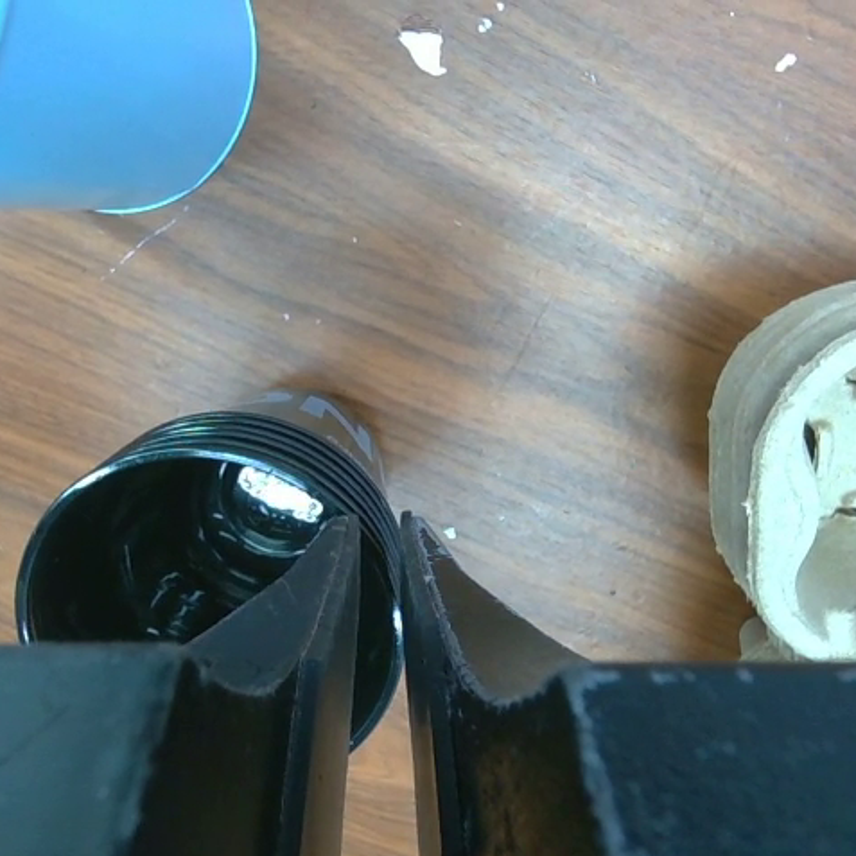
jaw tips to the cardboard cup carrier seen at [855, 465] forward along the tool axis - 0.05 m
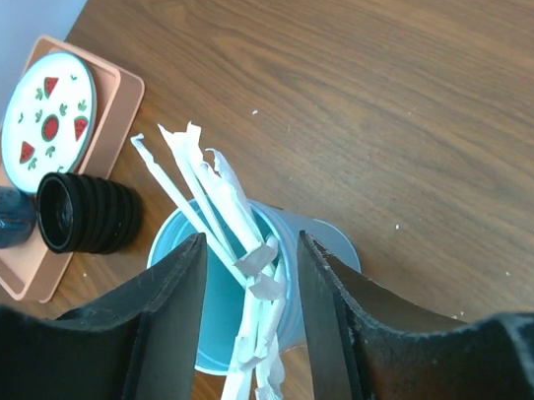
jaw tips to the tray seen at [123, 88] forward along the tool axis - 0.33 m
